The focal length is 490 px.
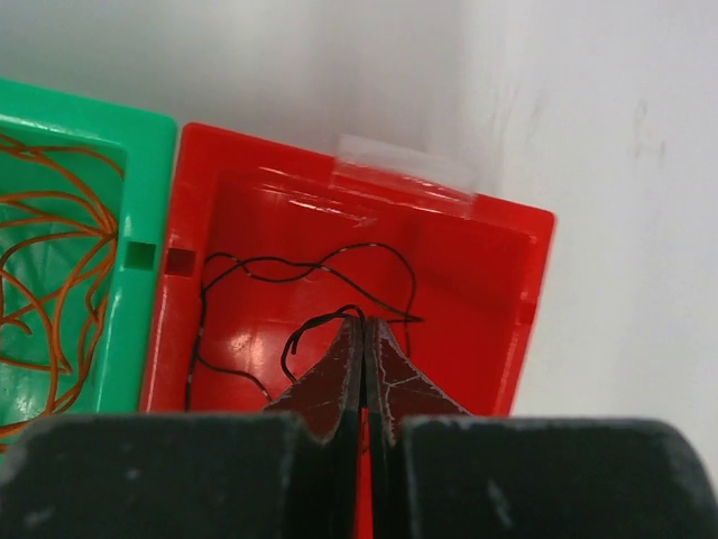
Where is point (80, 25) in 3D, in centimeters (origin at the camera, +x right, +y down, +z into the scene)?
(-9.9, -8.7, 17.3)

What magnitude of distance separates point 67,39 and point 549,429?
0.668 ft

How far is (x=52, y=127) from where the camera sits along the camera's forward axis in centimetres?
11.1

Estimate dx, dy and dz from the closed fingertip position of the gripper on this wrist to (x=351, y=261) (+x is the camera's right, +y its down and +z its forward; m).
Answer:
(-0.005, -0.021, 0.068)

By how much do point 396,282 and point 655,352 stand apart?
0.620ft

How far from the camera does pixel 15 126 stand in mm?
109

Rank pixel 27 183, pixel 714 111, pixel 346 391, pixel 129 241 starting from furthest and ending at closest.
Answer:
pixel 714 111
pixel 27 183
pixel 129 241
pixel 346 391

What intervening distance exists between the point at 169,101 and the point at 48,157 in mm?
47

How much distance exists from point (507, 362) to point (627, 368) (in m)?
0.173

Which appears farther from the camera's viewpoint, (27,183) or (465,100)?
(465,100)

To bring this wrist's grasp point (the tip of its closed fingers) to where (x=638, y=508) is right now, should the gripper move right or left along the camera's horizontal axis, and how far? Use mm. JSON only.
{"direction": "right", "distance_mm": 16}

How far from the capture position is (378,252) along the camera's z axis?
0.221 metres

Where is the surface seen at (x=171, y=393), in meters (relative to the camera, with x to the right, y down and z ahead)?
(-0.050, 0.033, 0.129)

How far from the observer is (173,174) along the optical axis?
12.1 centimetres

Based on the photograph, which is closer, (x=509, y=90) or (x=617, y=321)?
(x=509, y=90)

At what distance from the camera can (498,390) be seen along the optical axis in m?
0.166

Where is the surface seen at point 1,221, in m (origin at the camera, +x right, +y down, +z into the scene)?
(-0.124, -0.017, 0.169)

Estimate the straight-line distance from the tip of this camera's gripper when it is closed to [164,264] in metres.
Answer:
0.060

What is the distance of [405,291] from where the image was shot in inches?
8.83

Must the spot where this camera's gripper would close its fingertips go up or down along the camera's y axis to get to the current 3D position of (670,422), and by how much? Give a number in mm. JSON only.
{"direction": "down", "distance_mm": 84}

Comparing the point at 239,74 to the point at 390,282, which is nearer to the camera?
the point at 239,74

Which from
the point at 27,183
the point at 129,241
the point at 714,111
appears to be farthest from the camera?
the point at 714,111

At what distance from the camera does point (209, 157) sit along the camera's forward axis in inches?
4.76

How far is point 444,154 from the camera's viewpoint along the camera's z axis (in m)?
0.228

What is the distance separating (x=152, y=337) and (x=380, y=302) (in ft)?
0.384

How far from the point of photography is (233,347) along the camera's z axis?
0.676 ft

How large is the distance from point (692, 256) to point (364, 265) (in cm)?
21.9
